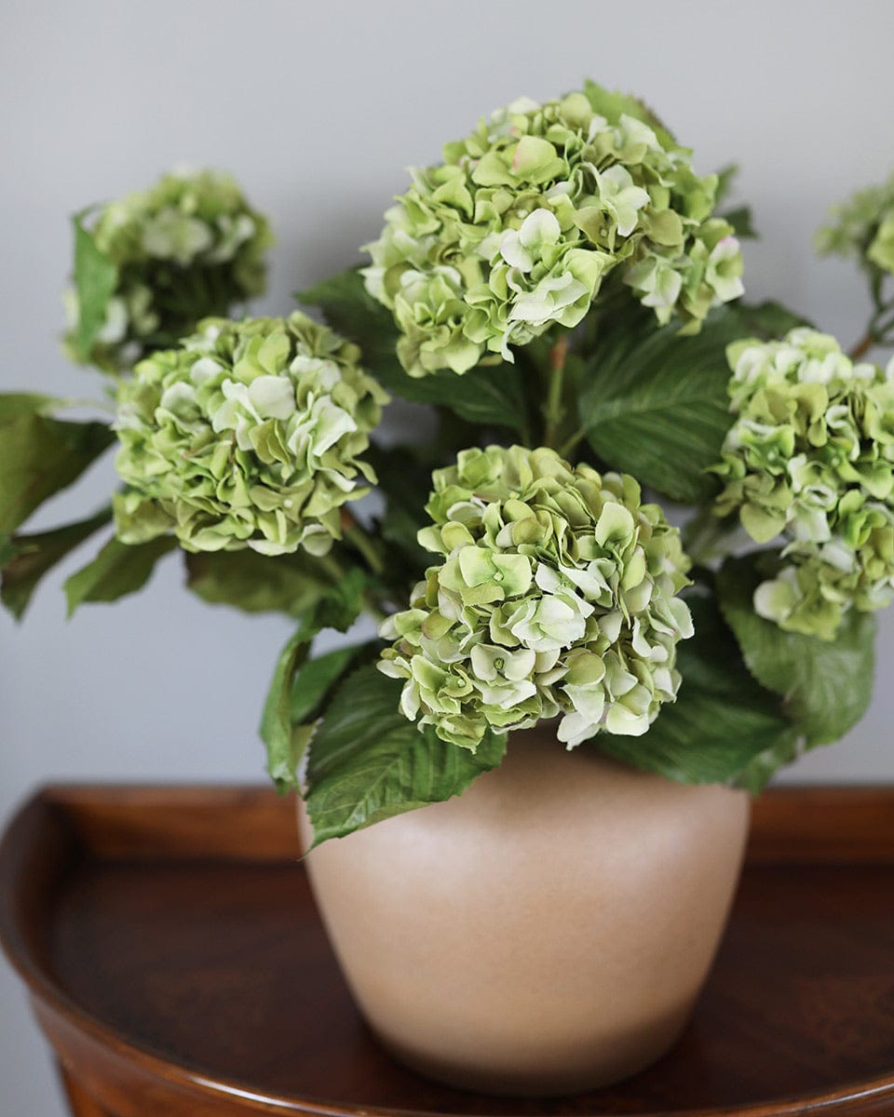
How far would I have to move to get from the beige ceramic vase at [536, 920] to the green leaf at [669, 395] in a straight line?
I get 10.1 in.
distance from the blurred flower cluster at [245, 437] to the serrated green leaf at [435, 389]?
That's roughly 4.5 in.
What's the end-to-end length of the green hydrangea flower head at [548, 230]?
Around 6.1 in long.
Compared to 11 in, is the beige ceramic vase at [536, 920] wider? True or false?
False
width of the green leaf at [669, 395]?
About 3.8 in, judging by the image.
